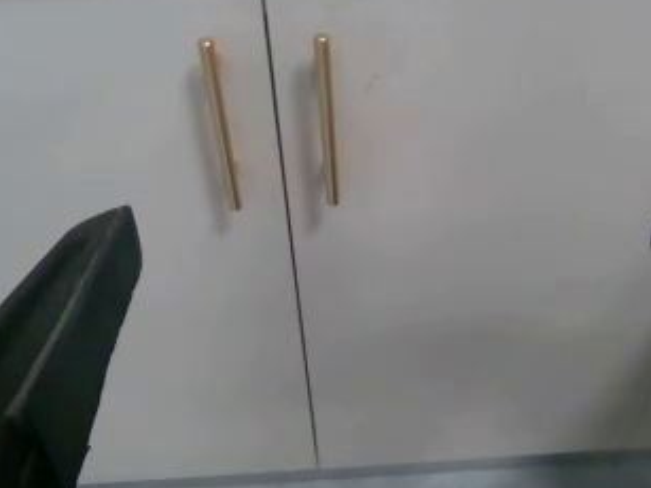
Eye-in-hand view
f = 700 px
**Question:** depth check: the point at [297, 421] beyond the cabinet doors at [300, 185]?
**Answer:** Yes

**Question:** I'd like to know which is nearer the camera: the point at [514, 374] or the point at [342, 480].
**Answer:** The point at [514, 374]

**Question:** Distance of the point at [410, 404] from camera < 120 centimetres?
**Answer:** Yes

